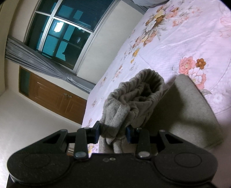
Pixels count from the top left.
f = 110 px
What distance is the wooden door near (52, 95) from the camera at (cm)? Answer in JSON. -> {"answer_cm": 214.0}
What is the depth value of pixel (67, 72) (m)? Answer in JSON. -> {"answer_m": 1.834}
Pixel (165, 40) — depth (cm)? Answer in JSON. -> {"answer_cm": 35.6}
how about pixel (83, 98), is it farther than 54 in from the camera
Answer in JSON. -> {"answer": true}
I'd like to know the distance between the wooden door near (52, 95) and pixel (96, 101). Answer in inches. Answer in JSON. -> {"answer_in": 65.0}
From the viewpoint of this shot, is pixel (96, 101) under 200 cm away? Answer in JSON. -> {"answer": true}
